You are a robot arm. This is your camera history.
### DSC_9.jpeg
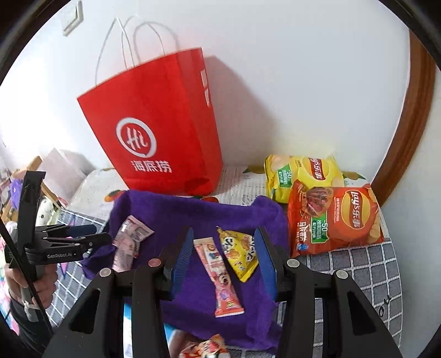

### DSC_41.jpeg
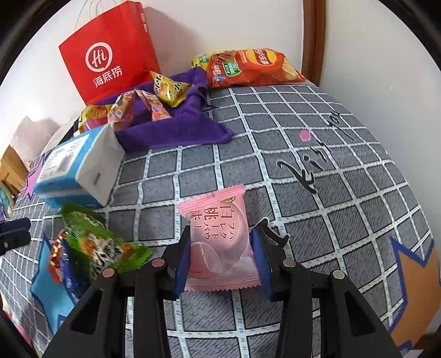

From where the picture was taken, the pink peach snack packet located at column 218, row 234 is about eleven centimetres away.
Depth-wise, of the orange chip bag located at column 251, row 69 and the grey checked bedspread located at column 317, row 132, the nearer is the grey checked bedspread.
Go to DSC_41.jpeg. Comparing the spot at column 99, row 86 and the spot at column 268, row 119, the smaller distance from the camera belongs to the spot at column 268, row 119.
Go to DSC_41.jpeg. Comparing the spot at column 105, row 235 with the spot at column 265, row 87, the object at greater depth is the spot at column 265, row 87.
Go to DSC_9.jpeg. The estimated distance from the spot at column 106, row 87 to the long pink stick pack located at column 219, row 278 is thirty-three centimetres.
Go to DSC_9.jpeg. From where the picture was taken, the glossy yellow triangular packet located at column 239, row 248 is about twenty-two centimetres away.
